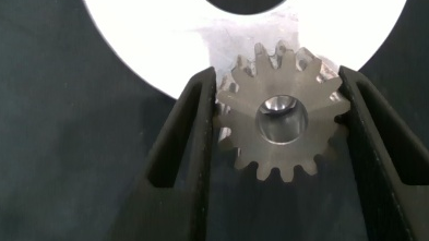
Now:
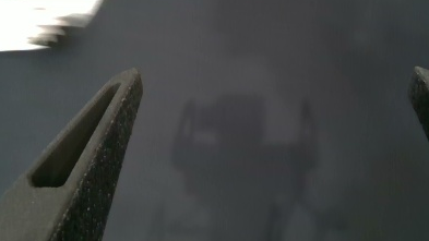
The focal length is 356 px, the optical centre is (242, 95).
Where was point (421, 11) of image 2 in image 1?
out of view
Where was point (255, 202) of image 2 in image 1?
out of view
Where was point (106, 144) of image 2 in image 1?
on the gripper
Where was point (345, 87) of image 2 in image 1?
out of view
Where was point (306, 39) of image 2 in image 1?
out of view
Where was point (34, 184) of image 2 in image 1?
on the gripper
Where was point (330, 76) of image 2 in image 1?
out of view
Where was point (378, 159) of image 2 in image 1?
out of view
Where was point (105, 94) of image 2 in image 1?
on the gripper
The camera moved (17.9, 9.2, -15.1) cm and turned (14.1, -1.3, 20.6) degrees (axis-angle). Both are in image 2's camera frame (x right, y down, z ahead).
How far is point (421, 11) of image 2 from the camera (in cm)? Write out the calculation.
In image 1: out of view, so can't triangulate
Estimated depth ≈ 31.9 cm
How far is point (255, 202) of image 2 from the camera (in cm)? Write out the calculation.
In image 1: out of view, so can't triangulate
Estimated depth ≈ 32.1 cm
